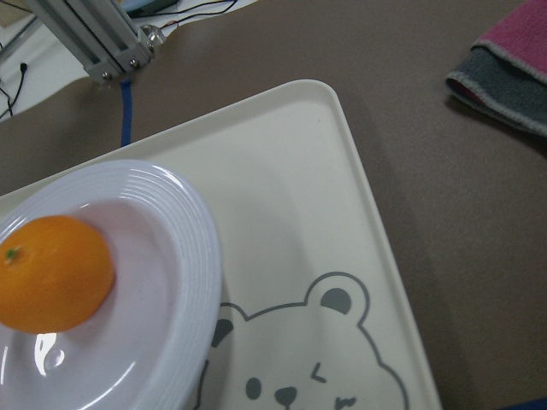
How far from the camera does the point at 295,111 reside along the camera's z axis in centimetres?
30.3

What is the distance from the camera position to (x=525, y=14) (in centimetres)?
26.2

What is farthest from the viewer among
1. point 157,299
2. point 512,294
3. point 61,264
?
point 157,299

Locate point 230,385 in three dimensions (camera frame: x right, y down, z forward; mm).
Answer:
(-24, 101, 219)

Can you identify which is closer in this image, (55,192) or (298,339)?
(298,339)

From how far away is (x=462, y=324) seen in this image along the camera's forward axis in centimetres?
20.4

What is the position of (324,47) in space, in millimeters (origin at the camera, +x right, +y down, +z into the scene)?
(43, -133, 336)

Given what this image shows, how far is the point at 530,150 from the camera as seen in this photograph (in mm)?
236

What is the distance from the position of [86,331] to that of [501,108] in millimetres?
300

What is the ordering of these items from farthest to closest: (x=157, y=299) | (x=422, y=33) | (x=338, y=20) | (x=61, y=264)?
(x=338, y=20) → (x=422, y=33) → (x=157, y=299) → (x=61, y=264)

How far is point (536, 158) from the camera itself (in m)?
0.23

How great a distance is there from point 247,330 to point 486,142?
7.41 inches

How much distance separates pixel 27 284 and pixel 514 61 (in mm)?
322

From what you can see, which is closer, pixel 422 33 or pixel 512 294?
pixel 512 294

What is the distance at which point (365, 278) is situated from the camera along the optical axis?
0.23 meters

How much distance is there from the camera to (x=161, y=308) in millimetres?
247

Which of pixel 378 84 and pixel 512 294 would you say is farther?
pixel 378 84

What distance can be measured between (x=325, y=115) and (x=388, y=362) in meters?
0.17

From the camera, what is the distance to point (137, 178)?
25.5 centimetres

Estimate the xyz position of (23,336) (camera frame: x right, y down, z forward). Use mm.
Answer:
(-168, 90, 264)

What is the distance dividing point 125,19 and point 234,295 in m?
0.29

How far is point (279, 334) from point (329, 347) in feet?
0.10

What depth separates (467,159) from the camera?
246 millimetres
